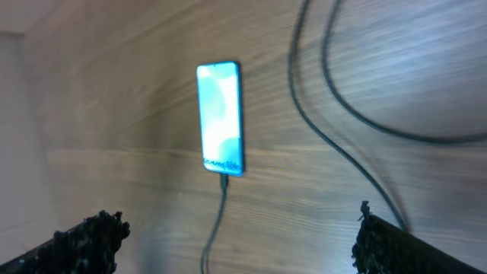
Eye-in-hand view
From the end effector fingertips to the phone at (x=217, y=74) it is 0.28 metres.
